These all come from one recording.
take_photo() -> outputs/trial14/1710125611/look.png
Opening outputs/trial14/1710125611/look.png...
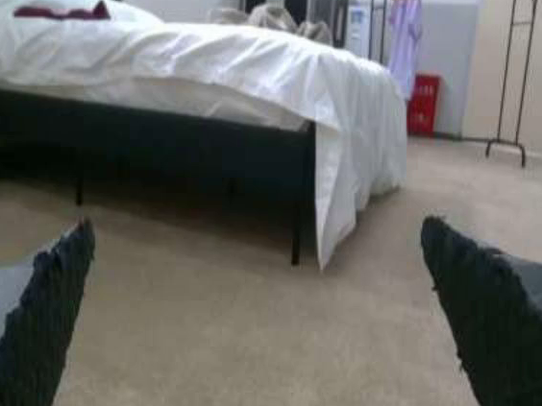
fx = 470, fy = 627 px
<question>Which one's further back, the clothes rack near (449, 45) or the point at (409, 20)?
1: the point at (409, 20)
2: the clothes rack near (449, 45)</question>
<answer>2</answer>
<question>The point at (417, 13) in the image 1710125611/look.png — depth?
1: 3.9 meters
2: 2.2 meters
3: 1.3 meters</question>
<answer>1</answer>
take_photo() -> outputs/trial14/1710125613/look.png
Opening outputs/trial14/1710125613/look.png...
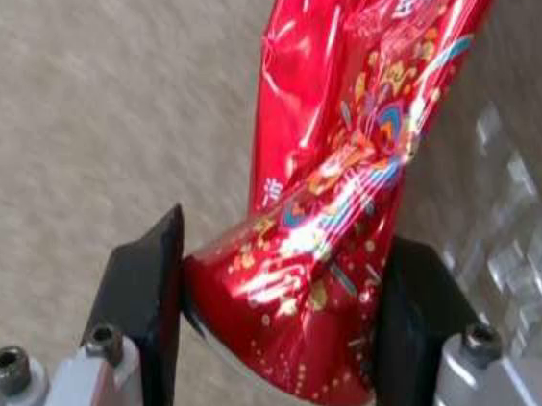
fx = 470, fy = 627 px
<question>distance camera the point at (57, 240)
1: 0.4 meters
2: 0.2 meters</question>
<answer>2</answer>
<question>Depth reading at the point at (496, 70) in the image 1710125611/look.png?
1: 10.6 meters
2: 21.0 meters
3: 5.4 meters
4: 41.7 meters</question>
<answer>3</answer>
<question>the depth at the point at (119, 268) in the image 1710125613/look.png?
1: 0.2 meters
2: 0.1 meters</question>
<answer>2</answer>
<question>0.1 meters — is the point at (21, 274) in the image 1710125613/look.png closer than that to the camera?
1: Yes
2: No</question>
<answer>2</answer>
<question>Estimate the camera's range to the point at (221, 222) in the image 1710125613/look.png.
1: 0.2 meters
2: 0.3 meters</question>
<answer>1</answer>
